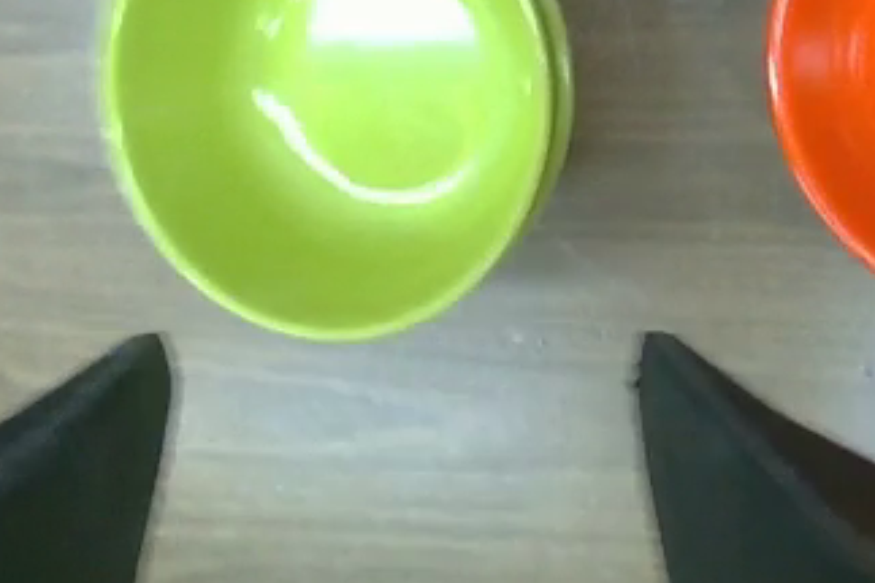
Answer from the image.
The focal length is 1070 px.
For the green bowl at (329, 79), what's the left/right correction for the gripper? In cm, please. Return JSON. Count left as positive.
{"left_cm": 2.3}
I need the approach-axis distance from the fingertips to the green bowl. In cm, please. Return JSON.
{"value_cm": 13.1}
